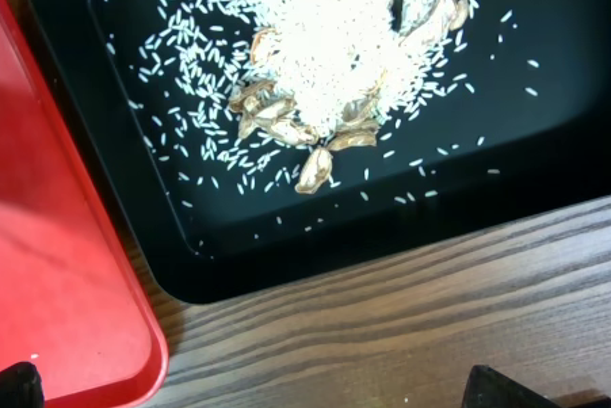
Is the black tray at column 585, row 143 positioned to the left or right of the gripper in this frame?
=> right
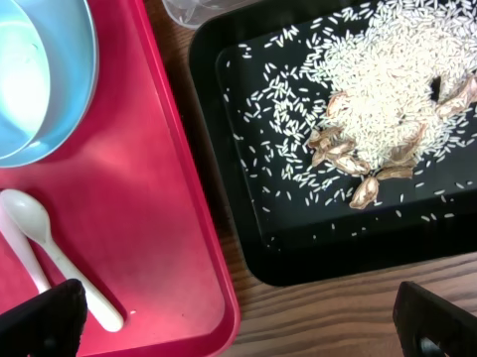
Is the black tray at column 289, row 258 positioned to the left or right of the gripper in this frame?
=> right
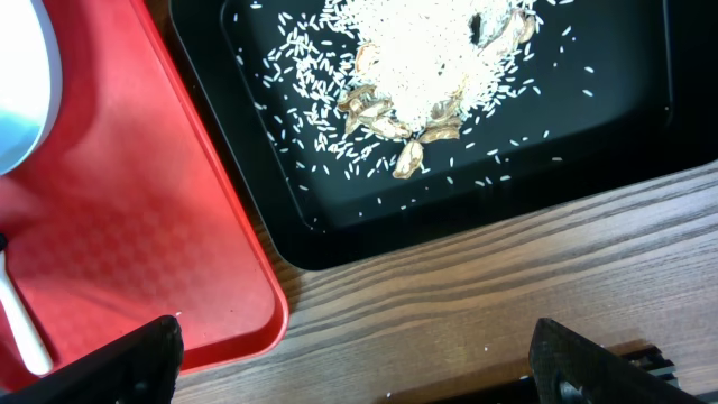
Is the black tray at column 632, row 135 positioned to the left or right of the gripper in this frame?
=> right
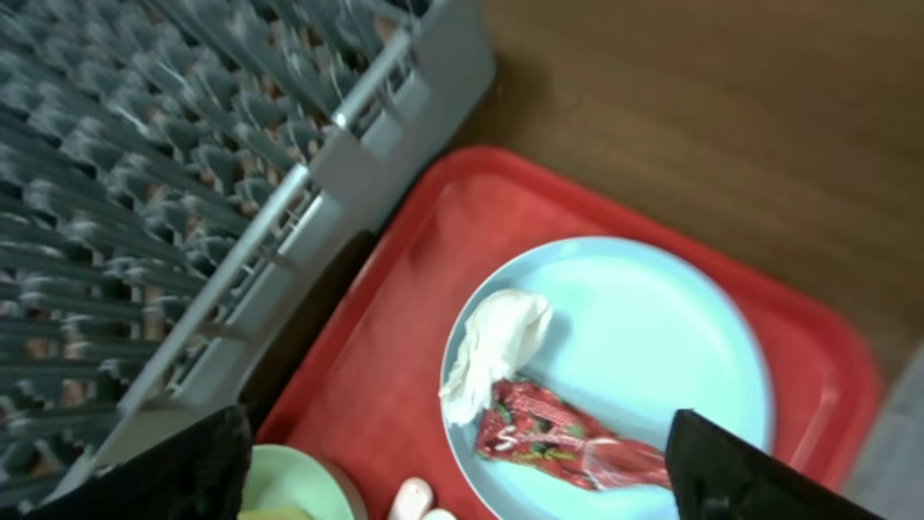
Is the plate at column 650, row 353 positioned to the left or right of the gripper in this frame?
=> right
